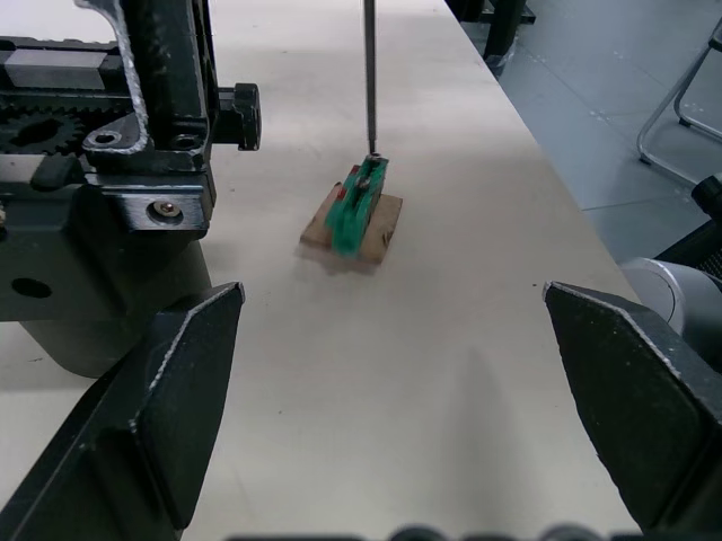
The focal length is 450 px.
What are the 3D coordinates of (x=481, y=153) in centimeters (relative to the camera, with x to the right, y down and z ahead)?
(5.4, -5.0, 19.7)

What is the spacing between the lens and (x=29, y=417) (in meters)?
0.11

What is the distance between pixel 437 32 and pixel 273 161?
164 millimetres

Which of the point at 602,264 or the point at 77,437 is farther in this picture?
the point at 602,264

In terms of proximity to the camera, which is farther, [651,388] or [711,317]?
[711,317]

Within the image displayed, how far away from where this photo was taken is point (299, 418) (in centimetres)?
11.6

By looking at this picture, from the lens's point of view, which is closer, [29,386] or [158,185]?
[158,185]

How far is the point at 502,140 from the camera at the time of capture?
0.20 metres

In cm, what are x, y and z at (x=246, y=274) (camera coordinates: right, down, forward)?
(-3.7, 0.2, 14.5)

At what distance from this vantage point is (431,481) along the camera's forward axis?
109 mm

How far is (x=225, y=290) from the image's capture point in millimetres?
94

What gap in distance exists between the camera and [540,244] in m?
0.16

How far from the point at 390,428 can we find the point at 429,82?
18.6 cm

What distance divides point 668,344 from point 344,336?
84 millimetres

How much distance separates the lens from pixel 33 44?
97 mm

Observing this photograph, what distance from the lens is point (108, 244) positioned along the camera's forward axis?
0.08m

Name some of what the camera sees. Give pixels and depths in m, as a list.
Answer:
- small green block (361, 207): 0.144 m
